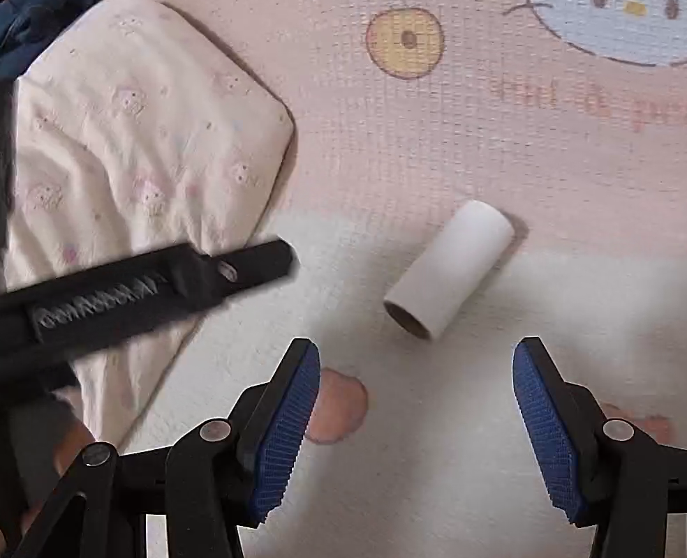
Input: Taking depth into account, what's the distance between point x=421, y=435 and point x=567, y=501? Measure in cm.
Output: 18.7
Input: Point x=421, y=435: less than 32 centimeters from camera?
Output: Yes
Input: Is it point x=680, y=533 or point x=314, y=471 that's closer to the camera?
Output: point x=680, y=533
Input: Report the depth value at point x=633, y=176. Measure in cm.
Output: 29.6
